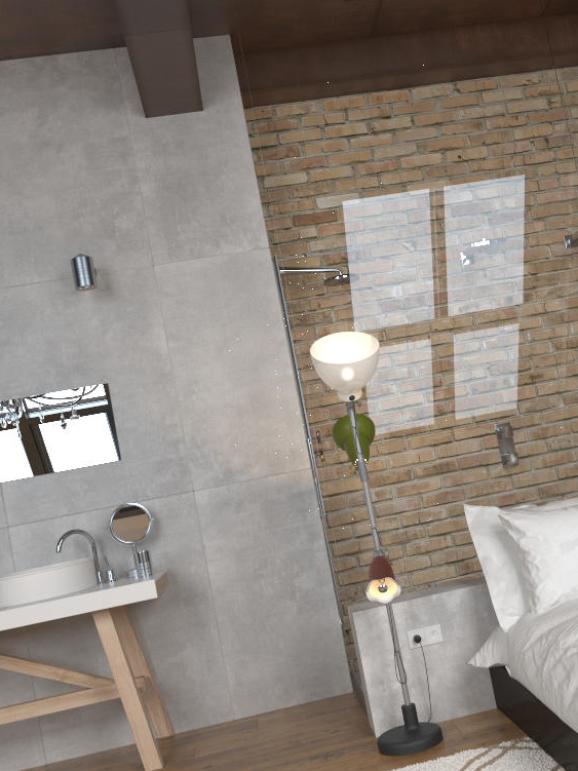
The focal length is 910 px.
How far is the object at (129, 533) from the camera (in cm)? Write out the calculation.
Edge pixels: (139, 503), (136, 578)
Actual size ≈ 34.9 cm
Size in the image = √((139 − 136)² + (578 − 503)²) = 75 px
Distance from the camera = focal length × actual size ÷ size in the image = 910 × 34.9 ÷ 75 = 423.5 cm
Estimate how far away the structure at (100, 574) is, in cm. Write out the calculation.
Edge pixels: (59, 538), (115, 580)
Actual size ≈ 31.9 cm
Size in the image = √((115 − 59)² + (580 − 538)²) = 70 px
Distance from the camera = focal length × actual size ÷ size in the image = 910 × 31.9 ÷ 70 = 414.7 cm
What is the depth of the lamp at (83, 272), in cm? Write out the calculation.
Edge pixels: (81, 254), (87, 290)
Actual size ≈ 17.4 cm
Size in the image = √((87 − 81)² + (290 − 254)²) = 36 px
Distance from the camera = focal length × actual size ÷ size in the image = 910 × 17.4 ÷ 36 = 439.8 cm
